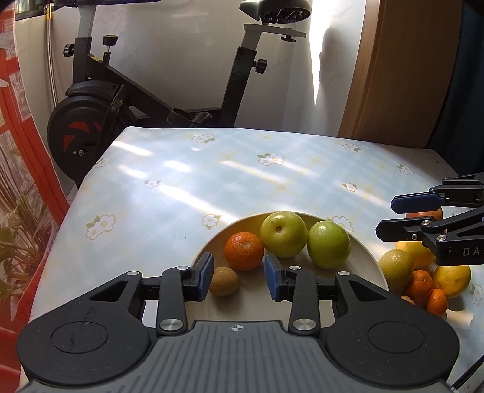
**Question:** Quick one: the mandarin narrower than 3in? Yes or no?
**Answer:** yes

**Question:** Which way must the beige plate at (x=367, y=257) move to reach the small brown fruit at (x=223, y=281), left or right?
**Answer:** left

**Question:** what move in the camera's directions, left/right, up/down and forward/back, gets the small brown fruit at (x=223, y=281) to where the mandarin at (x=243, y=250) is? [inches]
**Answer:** right by 0.7, up by 1.0, forward by 0.6

